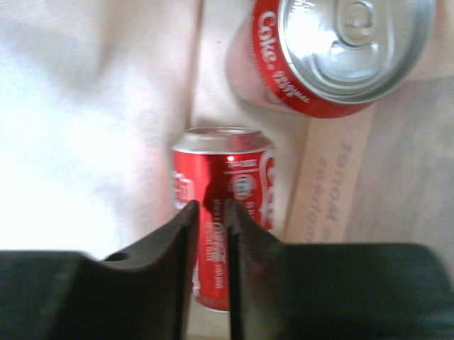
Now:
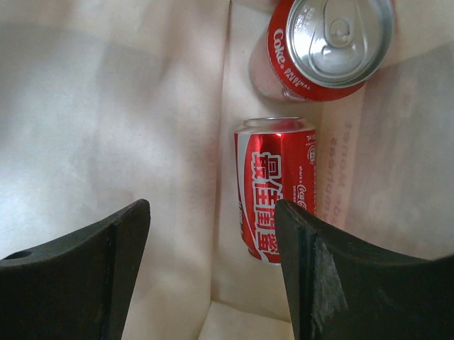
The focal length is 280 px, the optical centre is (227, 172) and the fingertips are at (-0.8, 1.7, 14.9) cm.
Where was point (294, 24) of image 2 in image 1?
[291, 5]
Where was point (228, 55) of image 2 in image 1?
[199, 46]
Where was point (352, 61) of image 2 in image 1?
[370, 66]
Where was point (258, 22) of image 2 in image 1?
[241, 4]
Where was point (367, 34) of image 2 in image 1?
[395, 27]
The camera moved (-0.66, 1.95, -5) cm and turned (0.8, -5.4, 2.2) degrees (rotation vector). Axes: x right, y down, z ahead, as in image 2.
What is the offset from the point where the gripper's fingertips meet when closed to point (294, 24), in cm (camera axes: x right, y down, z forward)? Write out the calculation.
In image 1: (291, 5)
Lens distortion: small
Without the rotation = (291, 5) rotated by (-0.8, 5.4, -2.2) degrees = (312, 3)
Shift in y = 3 - 24 = -21 px
Pixels from centre = 3 - 172 = -169 px
Depth = (focal length · move down - pixels from centre · move ahead) / shift = (280 · 1.95 - (-169) · (-5)) / (-21) = (546 - 845) / (-21) = -299 / (-21) = 14.2 cm
Right of the camera = (x - centre x) · depth / focal length = (294 - 227) · 14.2 / 280 = 3.4 cm
Down from the camera = (y - centre y) · depth / focal length = (24 - 172) · 14.2 / 280 = -7.5 cm
Offset = (right, down, depth) - fingertips = (3.4, -7.5, 14.2) - (-0.8, 1.7, 14.9) = (4.2, -9.2, -0.7) cm
Between the fingers? no
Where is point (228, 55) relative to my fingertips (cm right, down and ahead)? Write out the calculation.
In image 1: (199, 46)
Lens distortion: small
Without the rotation = (199, 46) rotated by (-0.8, 5.4, -2.2) degrees = (221, 52)
Shift in x = 221 - 228 = -7 px, too small to triangulate
Depth by eye ≈ 23.5 cm
Right of the camera = (x - centre x) · depth / focal length = (228 - 227) · 23.5 / 280 = 0.1 cm
Down from the camera = (y - centre y) · depth / focal length = (55 - 172) · 23.5 / 280 = -9.8 cm
Offset = (right, down, depth) - fingertips = (0.1, -9.8, 23.5) - (-0.8, 1.7, 14.9) = (0.9, -11.5, 8.6) cm
Between the fingers? no
